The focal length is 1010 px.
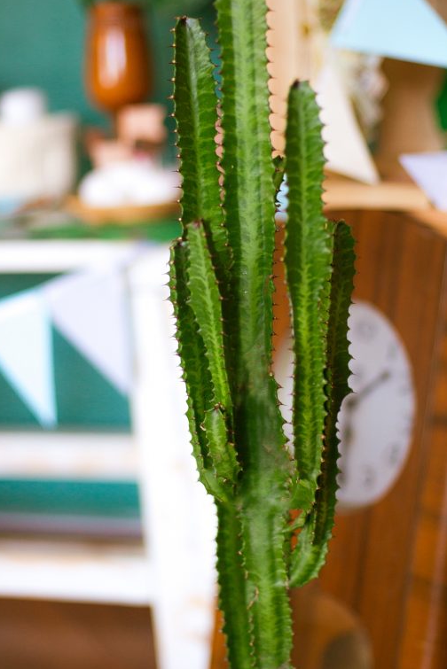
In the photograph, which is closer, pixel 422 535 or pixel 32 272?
pixel 422 535

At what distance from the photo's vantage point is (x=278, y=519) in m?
0.84

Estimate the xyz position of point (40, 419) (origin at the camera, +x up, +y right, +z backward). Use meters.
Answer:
(-0.20, -0.42, -2.33)

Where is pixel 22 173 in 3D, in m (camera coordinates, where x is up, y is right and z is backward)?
(0.31, -0.38, -1.93)

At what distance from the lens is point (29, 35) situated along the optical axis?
7.16 ft

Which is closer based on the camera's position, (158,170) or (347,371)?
(347,371)

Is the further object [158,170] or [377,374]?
[158,170]

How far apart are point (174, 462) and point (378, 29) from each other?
0.76 metres

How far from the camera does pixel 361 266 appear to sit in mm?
1228

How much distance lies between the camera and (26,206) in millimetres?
1828

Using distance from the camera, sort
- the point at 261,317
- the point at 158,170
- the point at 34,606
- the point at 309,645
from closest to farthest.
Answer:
the point at 261,317 → the point at 309,645 → the point at 158,170 → the point at 34,606

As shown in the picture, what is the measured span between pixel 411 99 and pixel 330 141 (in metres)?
0.13

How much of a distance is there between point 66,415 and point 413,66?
1258 mm

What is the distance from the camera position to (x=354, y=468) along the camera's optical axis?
1240mm

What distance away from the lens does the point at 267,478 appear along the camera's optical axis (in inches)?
33.2

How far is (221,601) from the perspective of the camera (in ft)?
3.03

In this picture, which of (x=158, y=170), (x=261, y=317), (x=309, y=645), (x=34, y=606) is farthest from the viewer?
(x=34, y=606)

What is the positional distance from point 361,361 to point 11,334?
1.66 ft

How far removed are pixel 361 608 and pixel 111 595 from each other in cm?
69

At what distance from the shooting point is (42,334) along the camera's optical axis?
1425 mm

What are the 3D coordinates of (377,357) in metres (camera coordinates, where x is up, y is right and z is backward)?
(-0.03, 0.19, -1.23)

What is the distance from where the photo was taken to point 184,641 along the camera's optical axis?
167cm

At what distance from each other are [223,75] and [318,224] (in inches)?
5.3
